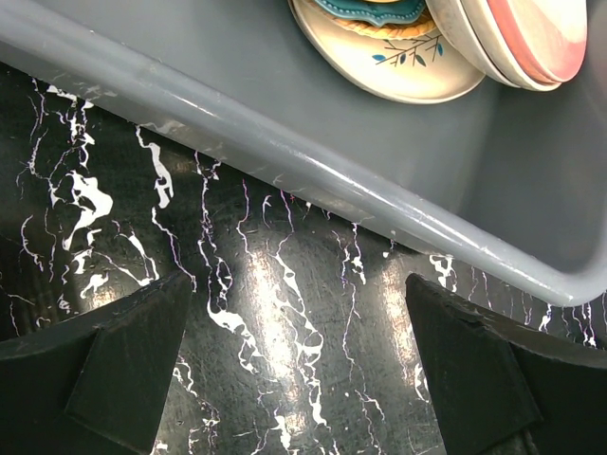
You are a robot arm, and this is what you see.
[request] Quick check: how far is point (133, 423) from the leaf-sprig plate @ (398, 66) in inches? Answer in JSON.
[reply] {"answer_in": 12.6}
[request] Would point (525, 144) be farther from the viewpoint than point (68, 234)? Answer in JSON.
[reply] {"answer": true}
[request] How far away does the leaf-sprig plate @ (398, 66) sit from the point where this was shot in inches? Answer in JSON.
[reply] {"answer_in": 12.6}
